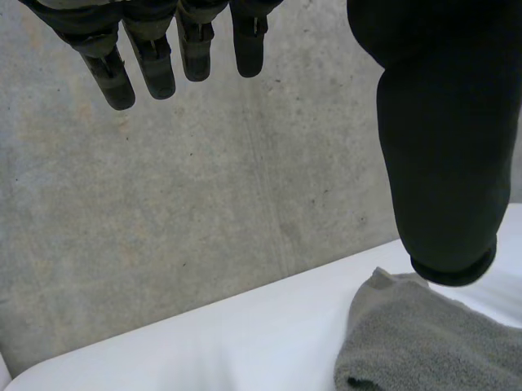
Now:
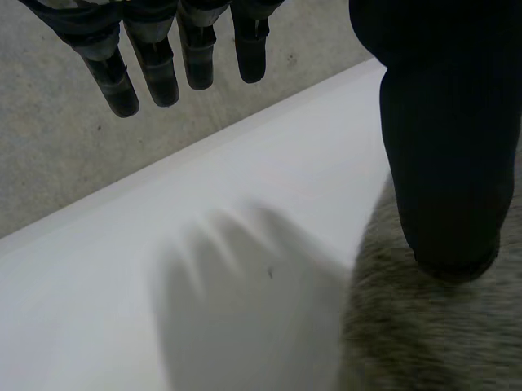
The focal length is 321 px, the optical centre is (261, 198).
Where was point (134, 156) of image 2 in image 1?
[206, 291]
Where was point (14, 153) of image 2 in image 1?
[113, 278]
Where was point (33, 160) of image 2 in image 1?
[125, 285]
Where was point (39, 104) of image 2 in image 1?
[143, 241]
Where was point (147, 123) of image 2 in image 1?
[224, 264]
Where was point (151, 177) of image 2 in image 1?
[221, 334]
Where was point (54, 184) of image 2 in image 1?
[135, 307]
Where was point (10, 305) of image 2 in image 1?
out of view
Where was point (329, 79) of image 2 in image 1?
[394, 243]
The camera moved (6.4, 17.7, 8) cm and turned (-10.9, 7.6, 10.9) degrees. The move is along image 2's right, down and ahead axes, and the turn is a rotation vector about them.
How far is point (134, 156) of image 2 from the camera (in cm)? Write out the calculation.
Same point in image 1: (206, 291)
Lens distortion: small
Corrected for the turn = (206, 291) rotated by (10.9, -7.6, -10.9) degrees = (177, 242)
Disparity in y = 242 - 156 = 86 px
Pixels from centre = 242 - 198 = 44 px
Depth = (focal length × move down - pixels from centre × move ahead) / disparity = (321 × 17.7 - 44 × 8) / 86 = (5681.7 - 352) / 86 = 5329.7 / 86 = 62.0 cm
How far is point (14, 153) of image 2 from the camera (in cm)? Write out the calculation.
Same point in image 1: (113, 278)
Lens distortion: small
Corrected for the turn = (113, 278) rotated by (10.9, -7.6, -10.9) degrees = (78, 250)
Disparity in y = 250 - 153 = 97 px
Pixels from centre = 250 - 198 = 52 px
Depth = (focal length × move down - pixels from centre × move ahead) / disparity = (321 × 17.7 - 52 × 8) / 97 = (5681.7 - 416) / 97 = 5265.7 / 97 = 54.3 cm
